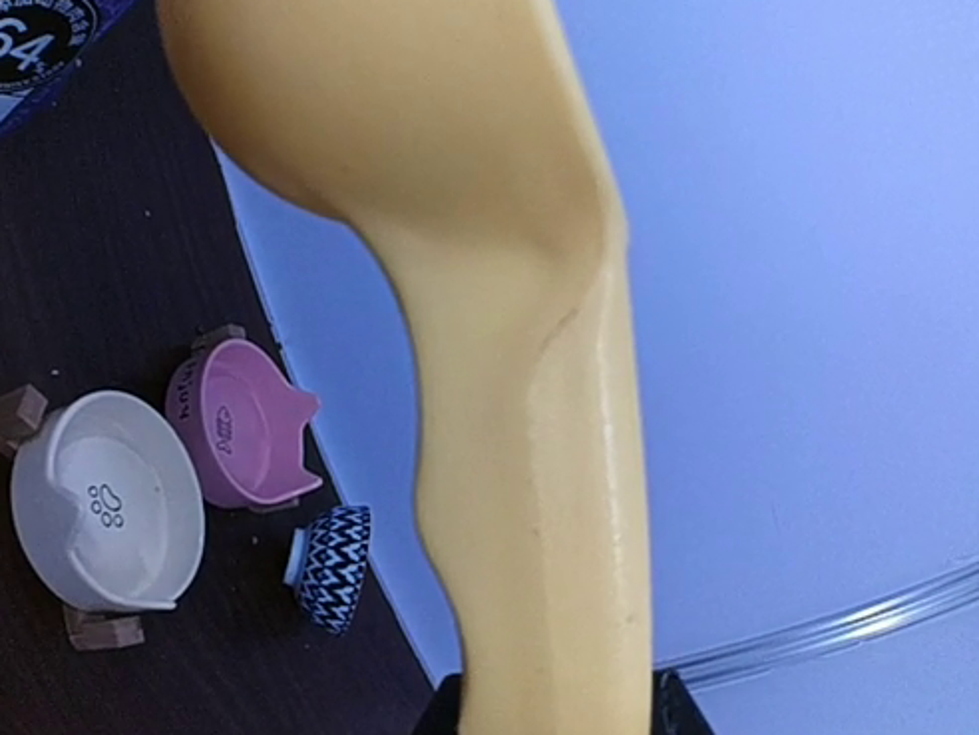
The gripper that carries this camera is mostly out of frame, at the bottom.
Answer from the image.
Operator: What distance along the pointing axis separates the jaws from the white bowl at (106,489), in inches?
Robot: About 8.1 in along the axis.
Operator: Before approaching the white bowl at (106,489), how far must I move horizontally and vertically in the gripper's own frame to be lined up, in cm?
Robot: The gripper should go 26.5 cm left and 12.7 cm down.
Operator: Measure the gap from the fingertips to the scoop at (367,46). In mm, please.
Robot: Distance is 91 mm.
